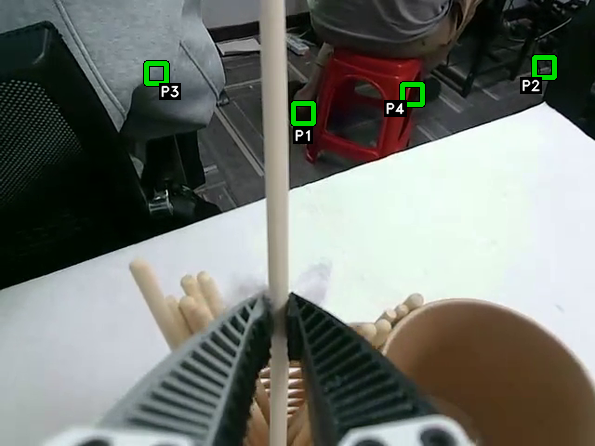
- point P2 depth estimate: 195.0 cm.
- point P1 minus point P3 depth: 107.0 cm.
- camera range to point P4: 128.5 cm.
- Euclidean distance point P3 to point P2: 201.9 cm.
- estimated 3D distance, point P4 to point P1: 44.5 cm.
